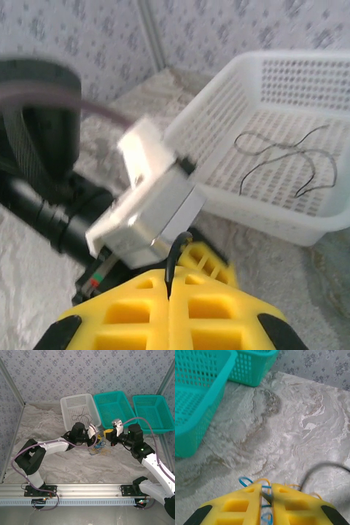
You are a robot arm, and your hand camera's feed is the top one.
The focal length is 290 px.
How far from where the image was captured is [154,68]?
89.7cm

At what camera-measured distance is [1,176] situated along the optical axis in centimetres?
20.2

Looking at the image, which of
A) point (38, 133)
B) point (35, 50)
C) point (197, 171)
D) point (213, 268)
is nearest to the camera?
point (38, 133)

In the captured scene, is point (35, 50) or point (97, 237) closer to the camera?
point (97, 237)

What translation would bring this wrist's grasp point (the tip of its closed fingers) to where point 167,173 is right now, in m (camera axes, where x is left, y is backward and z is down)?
(0.001, -0.043, -0.036)

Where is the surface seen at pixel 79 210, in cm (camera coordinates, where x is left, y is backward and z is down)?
(6.5, -19.2, 2.4)

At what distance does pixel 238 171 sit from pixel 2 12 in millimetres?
588

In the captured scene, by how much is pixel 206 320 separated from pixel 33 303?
0.418 meters

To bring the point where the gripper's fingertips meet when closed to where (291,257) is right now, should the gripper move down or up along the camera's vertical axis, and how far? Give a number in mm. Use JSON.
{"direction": "down", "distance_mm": 66}

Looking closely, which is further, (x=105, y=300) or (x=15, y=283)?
(x=15, y=283)

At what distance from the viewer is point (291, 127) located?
1.686ft

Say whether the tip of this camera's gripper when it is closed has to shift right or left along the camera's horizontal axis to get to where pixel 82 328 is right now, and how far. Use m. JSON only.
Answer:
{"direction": "left", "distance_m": 0.017}

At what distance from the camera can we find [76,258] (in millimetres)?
193

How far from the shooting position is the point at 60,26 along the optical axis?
0.670m

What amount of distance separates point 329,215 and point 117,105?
0.578 m

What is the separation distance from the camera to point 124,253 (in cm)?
15.3

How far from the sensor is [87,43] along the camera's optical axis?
72.9 centimetres

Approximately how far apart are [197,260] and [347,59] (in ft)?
1.461

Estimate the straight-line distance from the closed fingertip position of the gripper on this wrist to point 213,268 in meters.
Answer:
0.104

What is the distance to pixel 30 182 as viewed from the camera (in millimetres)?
172

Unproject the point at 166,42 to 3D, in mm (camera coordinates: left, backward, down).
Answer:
(25, -835, -390)

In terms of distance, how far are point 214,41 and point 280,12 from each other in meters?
0.193

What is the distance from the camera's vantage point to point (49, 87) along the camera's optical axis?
6.33 inches

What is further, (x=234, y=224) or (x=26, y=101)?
(x=234, y=224)

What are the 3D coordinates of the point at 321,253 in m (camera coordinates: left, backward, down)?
(-0.177, -0.348, 0.096)

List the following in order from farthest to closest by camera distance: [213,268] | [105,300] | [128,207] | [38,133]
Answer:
[213,268] → [38,133] → [128,207] → [105,300]
